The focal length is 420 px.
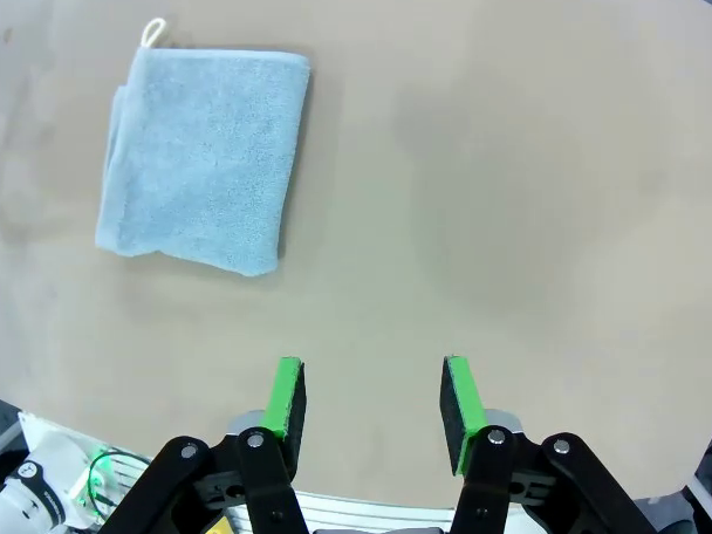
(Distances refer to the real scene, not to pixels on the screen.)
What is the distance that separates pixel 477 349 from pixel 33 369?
1.727ft

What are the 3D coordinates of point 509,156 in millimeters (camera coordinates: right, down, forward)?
(127, -92, 329)

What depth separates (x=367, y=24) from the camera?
1.027 ft

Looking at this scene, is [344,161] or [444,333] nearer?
[344,161]

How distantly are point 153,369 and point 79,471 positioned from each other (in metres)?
0.408

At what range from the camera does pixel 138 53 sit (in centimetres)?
31.7

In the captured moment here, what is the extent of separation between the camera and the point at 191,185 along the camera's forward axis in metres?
0.350

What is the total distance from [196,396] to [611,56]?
1.701 feet

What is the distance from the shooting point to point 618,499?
2.99 inches

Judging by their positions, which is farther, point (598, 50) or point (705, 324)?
point (705, 324)

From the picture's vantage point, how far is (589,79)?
307mm

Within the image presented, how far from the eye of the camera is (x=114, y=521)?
0.071 m

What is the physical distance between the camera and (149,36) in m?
0.325

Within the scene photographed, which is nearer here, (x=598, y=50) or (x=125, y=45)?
(x=598, y=50)

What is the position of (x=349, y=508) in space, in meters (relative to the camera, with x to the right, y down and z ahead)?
(-0.011, 0.375, 0.586)

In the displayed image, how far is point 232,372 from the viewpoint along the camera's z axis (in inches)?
15.43

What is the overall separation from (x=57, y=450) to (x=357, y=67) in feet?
2.474

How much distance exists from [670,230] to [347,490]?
42.6cm

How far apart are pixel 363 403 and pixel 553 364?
185 millimetres

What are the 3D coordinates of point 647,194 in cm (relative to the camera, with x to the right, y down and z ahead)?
(26.8, -6.7, 32.4)

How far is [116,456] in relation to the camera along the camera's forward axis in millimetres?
603
